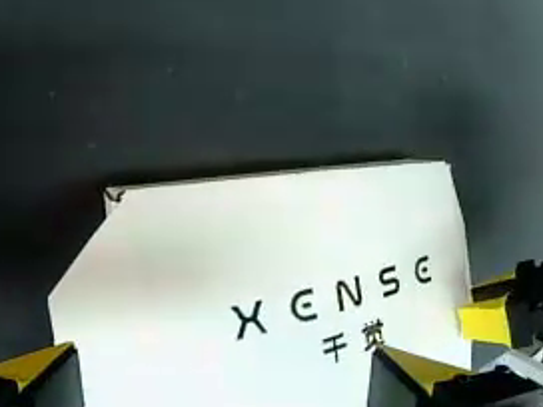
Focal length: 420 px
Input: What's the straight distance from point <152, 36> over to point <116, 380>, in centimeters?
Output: A string stretched from point <152, 36> to point <116, 380> would measure 16.4 cm.
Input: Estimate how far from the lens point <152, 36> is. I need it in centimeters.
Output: Relative to the camera, point <152, 36> sits at a depth of 19.5 cm.
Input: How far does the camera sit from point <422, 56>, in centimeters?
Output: From the lens, point <422, 56> is about 27.6 cm away.
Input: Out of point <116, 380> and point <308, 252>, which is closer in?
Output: Between point <308, 252> and point <116, 380>, the nearer to the camera turns out to be point <116, 380>.
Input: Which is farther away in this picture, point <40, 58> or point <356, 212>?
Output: Between point <40, 58> and point <356, 212>, the object deeper in the scene is point <356, 212>.
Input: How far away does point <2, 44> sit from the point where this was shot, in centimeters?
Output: Point <2, 44> appears at a camera distance of 16.1 cm.
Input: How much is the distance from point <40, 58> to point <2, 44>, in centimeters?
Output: The distance of point <40, 58> from point <2, 44> is about 2.1 cm.
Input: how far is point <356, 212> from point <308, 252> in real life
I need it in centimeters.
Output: The real-world distance between point <308, 252> and point <356, 212> is approximately 3.5 cm.
